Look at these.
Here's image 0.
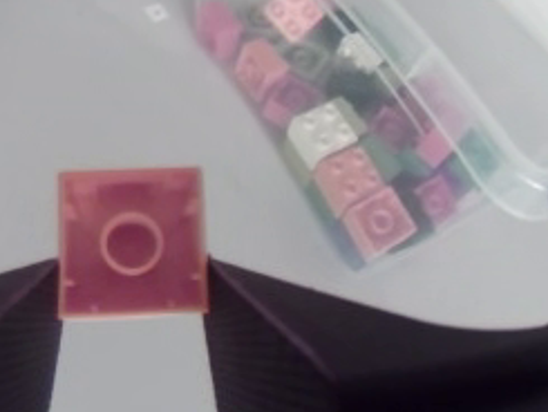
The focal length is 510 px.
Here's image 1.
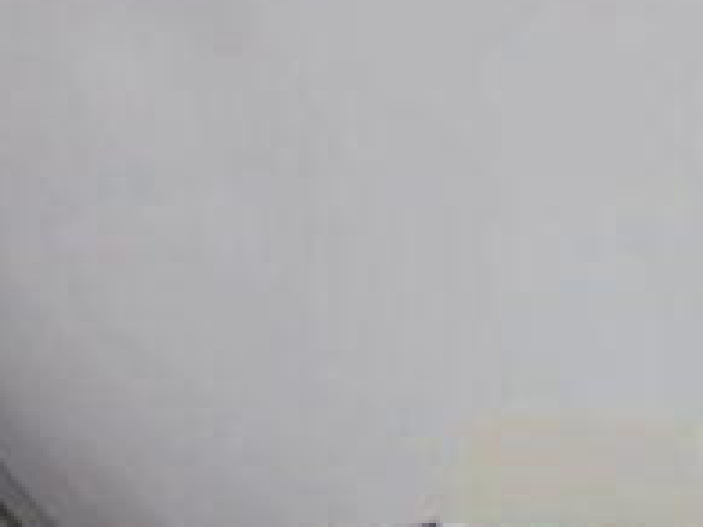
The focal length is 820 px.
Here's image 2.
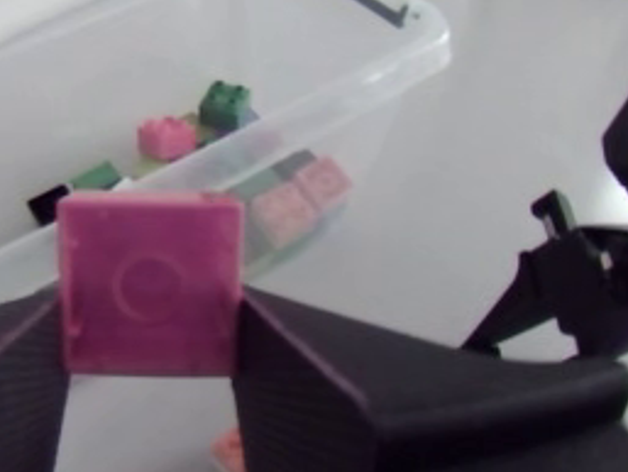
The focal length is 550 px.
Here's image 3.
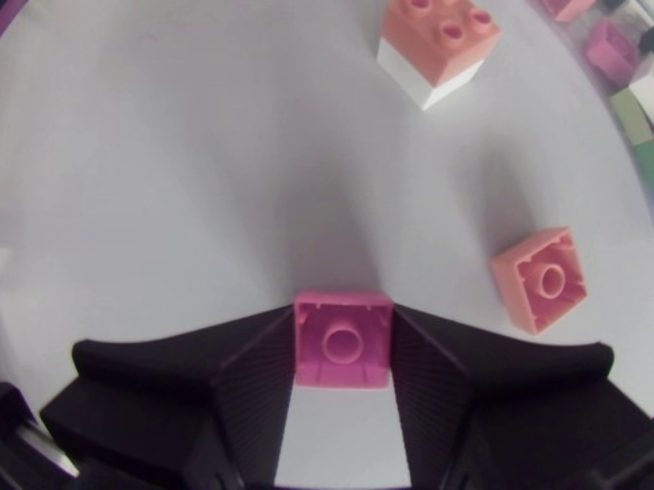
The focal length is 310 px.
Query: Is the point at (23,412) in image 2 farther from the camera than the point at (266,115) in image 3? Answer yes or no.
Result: No
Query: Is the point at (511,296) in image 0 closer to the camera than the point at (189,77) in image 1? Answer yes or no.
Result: No
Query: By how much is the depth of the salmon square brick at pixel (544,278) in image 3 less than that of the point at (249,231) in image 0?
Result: 226 millimetres
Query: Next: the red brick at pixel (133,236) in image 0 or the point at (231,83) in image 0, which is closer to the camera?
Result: The red brick at pixel (133,236) in image 0
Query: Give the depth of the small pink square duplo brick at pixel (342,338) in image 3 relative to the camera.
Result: 96 millimetres
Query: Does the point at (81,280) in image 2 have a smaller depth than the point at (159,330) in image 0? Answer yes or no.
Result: Yes
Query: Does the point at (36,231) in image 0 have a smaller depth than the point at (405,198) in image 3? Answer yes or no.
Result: No
